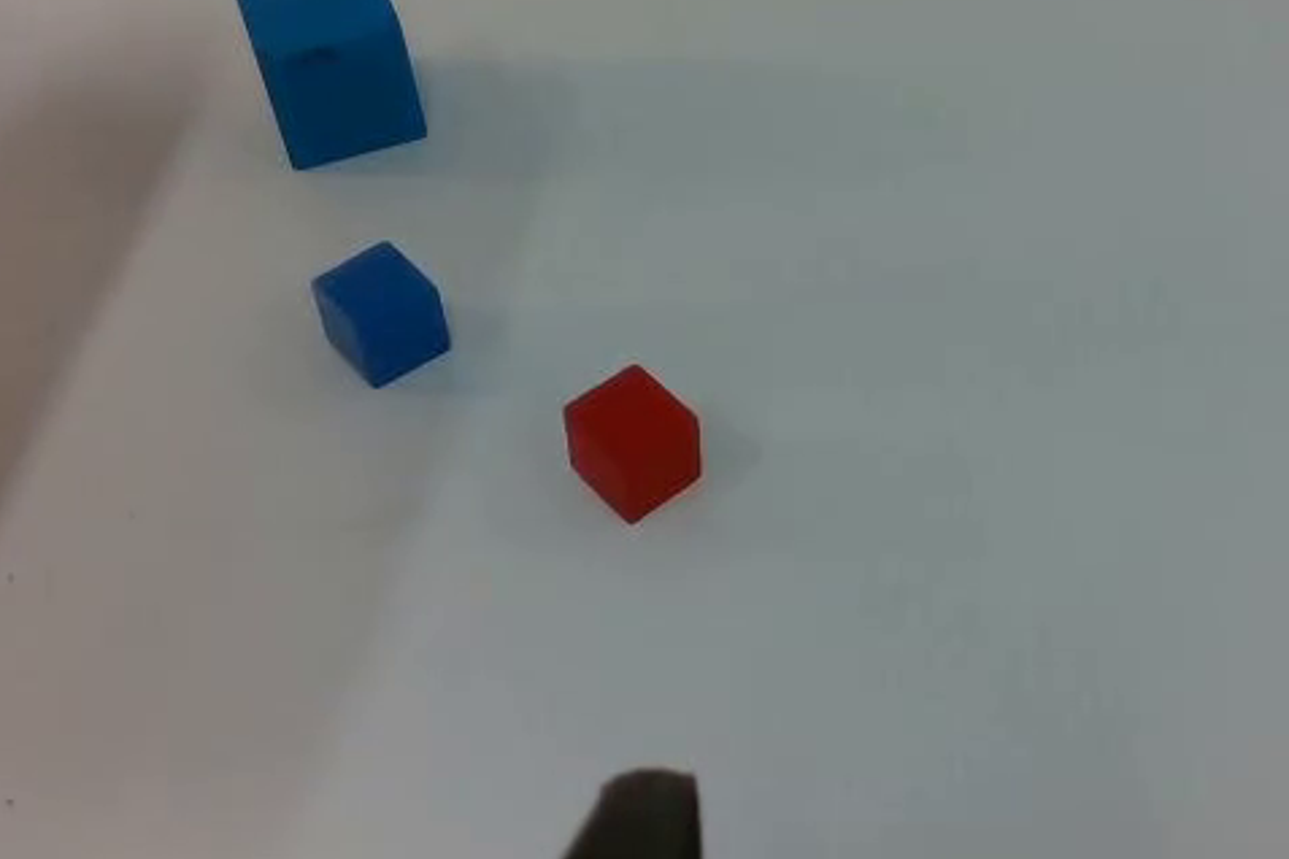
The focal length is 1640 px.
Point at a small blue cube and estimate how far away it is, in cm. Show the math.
Position in the image: (385, 314)
Endpoints: (350, 256), (415, 372)
Size in the image = √((415 − 350)² + (372 − 256)²) = 133 px
Physical size ≈ 4.1 cm
Distance from the camera = focal length × physical size / size in the image = 1640 × 4.1 / 133 = 50.6 cm
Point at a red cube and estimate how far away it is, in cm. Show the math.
Position in the image: (633, 447)
Endpoints: (597, 386), (672, 498)
Size in the image = √((672 − 597)² + (498 − 386)²) = 135 px
Physical size ≈ 4.0 cm
Distance from the camera = focal length × physical size / size in the image = 1640 × 4.0 / 135 = 48.6 cm
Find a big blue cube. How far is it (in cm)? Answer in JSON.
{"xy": [328, 60], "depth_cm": 56.8}
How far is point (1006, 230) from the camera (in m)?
0.564
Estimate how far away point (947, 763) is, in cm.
43.2
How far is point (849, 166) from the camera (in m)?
0.589
